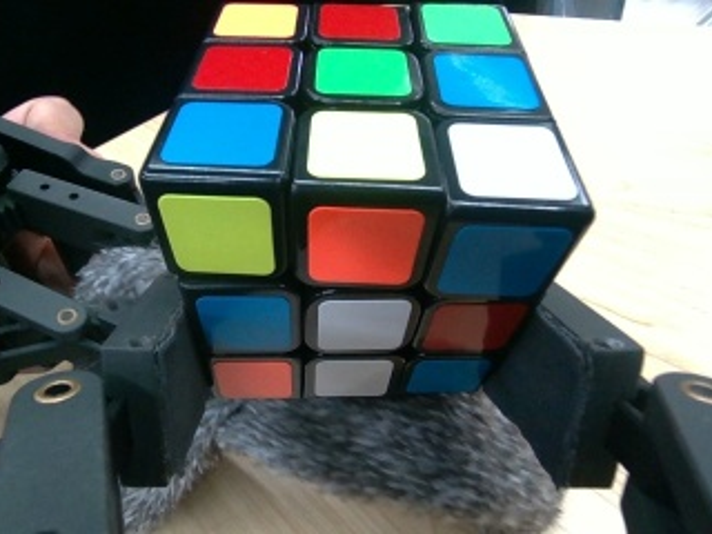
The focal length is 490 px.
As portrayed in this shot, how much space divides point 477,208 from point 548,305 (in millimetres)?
29

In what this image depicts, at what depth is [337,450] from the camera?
0.155 m

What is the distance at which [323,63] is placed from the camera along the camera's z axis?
0.258 ft

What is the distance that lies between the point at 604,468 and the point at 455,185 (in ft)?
0.163

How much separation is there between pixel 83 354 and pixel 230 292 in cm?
7.7

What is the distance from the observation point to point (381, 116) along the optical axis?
0.073 metres

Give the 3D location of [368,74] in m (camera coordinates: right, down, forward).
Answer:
(0.002, -0.031, 0.078)

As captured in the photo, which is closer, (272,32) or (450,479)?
(272,32)

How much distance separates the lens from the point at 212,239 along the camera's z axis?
69 mm

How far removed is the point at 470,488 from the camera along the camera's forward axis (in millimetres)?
149

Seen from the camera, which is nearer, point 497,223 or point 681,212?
point 497,223

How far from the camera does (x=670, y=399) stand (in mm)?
65

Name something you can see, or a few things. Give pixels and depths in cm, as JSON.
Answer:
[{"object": "cube", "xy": [361, 210], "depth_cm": 6.6}, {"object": "cloth", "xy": [372, 443], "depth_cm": 15.2}]

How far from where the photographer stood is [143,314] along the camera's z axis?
0.240ft

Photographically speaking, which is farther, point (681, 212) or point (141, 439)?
point (681, 212)

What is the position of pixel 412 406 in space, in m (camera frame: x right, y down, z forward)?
(0.017, 0.043, 0.152)

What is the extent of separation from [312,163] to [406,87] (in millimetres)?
23

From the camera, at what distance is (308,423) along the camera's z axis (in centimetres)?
15.9
